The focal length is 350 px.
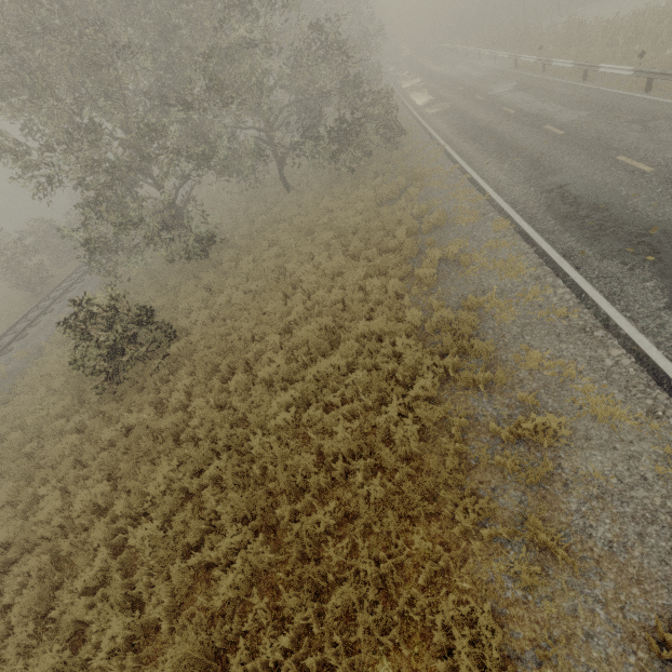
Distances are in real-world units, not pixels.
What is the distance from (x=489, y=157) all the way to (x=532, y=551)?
14.8m

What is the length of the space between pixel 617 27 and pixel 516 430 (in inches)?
1144

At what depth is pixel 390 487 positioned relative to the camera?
19.7 ft

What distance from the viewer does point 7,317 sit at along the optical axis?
22.1 metres

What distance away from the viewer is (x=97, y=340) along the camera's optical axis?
9844mm

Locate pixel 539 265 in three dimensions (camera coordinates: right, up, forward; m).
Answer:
(5.18, 1.80, 8.74)

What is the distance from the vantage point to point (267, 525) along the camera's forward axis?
642 cm

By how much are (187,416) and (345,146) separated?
14.9 metres

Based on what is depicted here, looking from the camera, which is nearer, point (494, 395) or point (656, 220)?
point (494, 395)

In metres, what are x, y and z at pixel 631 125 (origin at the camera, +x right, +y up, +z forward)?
(10.41, 7.40, 12.06)

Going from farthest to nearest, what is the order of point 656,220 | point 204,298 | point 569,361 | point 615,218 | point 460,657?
1. point 204,298
2. point 615,218
3. point 656,220
4. point 569,361
5. point 460,657

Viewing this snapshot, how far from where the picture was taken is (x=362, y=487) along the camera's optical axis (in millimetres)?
6324

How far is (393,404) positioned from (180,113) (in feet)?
42.9

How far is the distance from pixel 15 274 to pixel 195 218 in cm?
1120

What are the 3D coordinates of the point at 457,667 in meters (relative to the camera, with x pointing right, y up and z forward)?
(1.48, -4.03, 4.20)

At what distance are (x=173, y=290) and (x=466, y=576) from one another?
51.4ft

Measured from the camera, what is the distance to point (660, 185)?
902cm

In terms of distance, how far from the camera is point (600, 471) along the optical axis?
506cm

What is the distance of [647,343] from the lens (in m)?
6.08

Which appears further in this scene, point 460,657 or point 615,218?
point 615,218

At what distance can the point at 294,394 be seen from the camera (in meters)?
7.97

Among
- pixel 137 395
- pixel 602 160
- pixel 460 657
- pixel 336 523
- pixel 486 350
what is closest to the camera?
pixel 460 657

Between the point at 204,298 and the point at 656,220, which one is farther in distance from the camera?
the point at 204,298
